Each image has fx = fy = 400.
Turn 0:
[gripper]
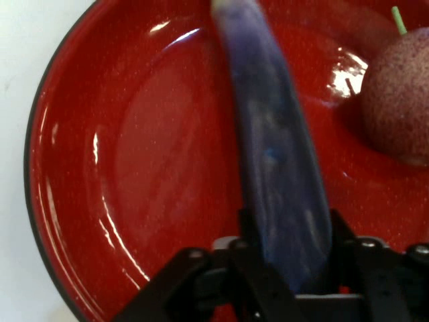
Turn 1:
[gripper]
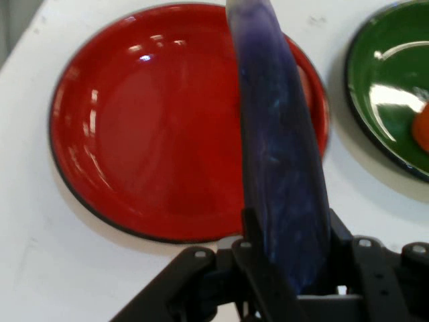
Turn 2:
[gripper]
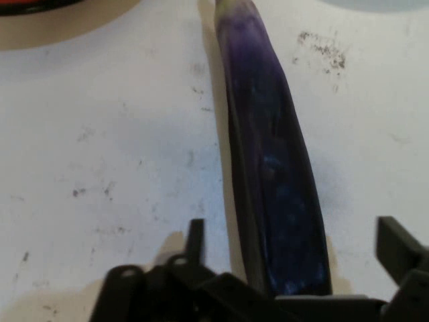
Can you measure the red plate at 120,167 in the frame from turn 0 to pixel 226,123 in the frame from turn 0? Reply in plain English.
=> The actual distance between the red plate at 120,167 in the frame from turn 0 and pixel 226,123 in the frame from turn 0 is close to 2.5 in.
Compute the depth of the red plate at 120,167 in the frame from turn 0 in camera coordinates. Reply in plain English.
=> The range from the camera to the red plate at 120,167 in the frame from turn 0 is 8.8 in.
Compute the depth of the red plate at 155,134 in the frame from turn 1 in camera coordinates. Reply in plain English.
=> The distance between the lens and the red plate at 155,134 in the frame from turn 1 is 14.8 in.
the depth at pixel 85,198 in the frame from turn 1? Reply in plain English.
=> The image puts pixel 85,198 in the frame from turn 1 at a depth of 13.0 in.
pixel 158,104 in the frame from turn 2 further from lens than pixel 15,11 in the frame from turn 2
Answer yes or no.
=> Yes.
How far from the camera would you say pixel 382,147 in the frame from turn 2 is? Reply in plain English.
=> The z-distance from the camera to pixel 382,147 in the frame from turn 2 is 9.7 in.
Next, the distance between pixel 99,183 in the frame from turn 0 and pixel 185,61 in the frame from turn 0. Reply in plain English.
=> distance from pixel 99,183 in the frame from turn 0 to pixel 185,61 in the frame from turn 0 is roughly 3.4 in
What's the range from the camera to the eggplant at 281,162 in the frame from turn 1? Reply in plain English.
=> The z-distance from the camera to the eggplant at 281,162 in the frame from turn 1 is 6.1 in.
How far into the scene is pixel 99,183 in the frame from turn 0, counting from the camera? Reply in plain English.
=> Pixel 99,183 in the frame from turn 0 appears at a camera distance of 8.6 in.
